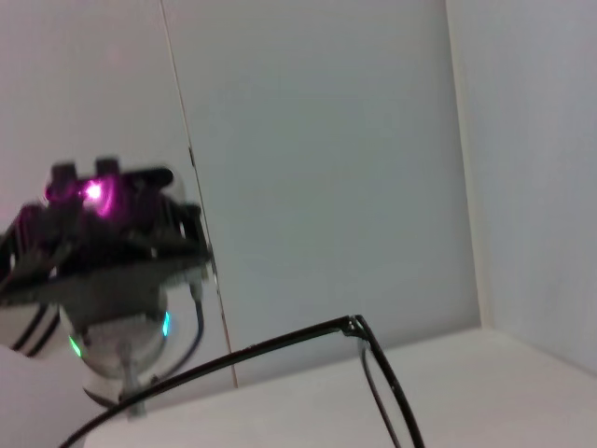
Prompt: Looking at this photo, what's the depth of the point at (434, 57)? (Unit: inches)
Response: 30.8 inches

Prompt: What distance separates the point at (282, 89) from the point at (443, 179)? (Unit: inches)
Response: 10.6 inches

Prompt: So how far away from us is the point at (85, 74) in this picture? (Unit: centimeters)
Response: 67.3 centimeters

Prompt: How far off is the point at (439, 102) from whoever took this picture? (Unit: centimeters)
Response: 79.7 centimeters

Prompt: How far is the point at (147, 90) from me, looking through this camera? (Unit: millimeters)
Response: 693 millimeters

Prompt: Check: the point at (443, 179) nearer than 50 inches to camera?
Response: yes

